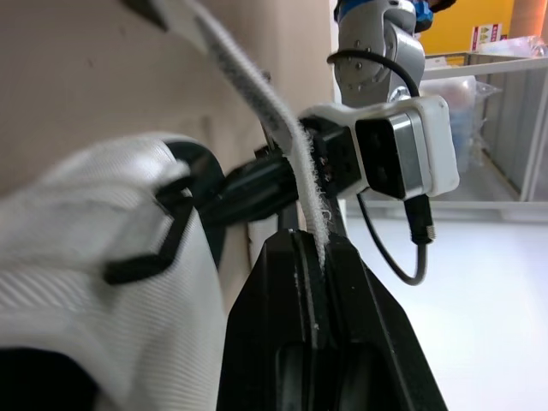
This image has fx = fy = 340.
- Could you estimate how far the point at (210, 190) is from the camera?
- Approximately 15.6 cm
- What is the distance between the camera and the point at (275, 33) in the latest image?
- Approximately 33.7 cm
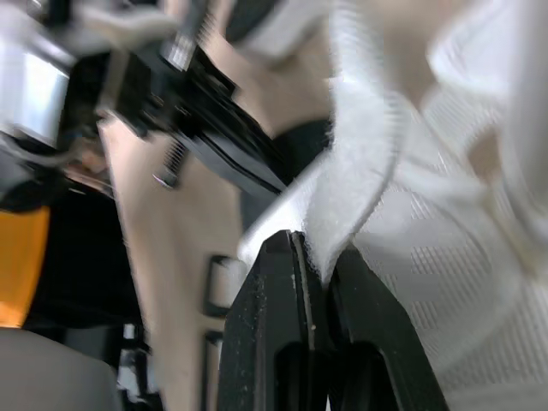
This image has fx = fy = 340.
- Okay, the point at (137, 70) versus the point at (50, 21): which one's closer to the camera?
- The point at (50, 21)
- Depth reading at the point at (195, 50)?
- Approximately 16.3 cm
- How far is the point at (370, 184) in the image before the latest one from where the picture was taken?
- Approximately 18.9 cm
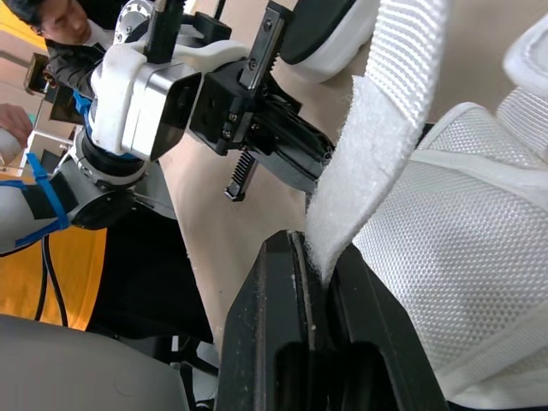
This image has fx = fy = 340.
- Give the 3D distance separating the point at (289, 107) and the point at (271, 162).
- Approximately 3.9 cm
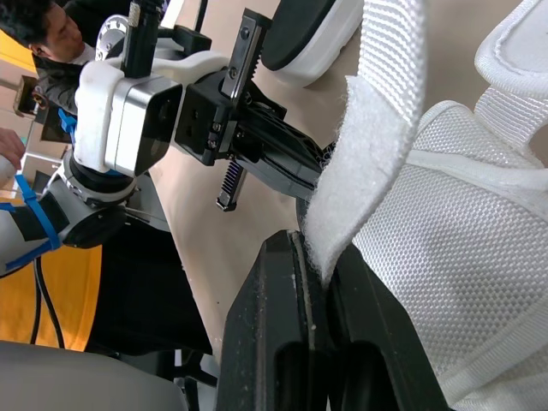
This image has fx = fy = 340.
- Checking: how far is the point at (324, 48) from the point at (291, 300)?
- Approximately 21.4 cm
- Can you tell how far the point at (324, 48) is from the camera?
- Approximately 23.0 cm
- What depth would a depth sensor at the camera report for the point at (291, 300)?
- Approximately 6.2 cm
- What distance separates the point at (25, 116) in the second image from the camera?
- Approximately 13.3 cm
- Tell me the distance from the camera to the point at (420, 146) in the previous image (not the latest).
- Approximately 15.7 cm
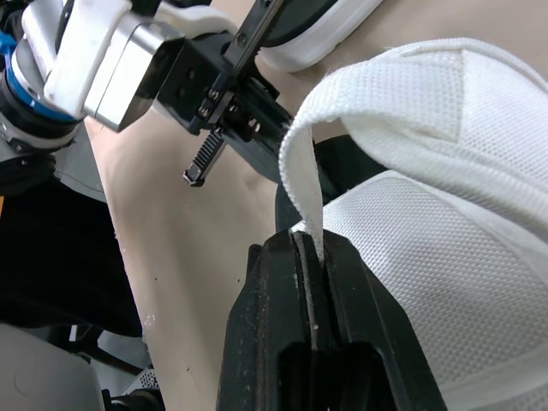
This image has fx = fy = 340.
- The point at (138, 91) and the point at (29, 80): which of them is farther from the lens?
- The point at (29, 80)
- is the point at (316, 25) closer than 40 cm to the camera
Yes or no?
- Yes
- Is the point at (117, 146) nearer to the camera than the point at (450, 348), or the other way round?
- The point at (450, 348)
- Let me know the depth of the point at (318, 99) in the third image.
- Approximately 25.9 cm
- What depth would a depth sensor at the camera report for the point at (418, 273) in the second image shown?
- Approximately 9.7 cm
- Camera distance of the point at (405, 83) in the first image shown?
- Approximately 22.8 cm
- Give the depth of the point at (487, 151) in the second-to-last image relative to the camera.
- Approximately 12.7 cm
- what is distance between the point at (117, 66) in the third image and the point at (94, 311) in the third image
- Approximately 68.6 cm
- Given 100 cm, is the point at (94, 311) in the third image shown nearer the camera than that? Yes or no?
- Yes
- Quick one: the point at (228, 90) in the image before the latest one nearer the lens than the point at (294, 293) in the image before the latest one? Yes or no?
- No
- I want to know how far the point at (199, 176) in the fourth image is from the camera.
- Approximately 36.0 cm
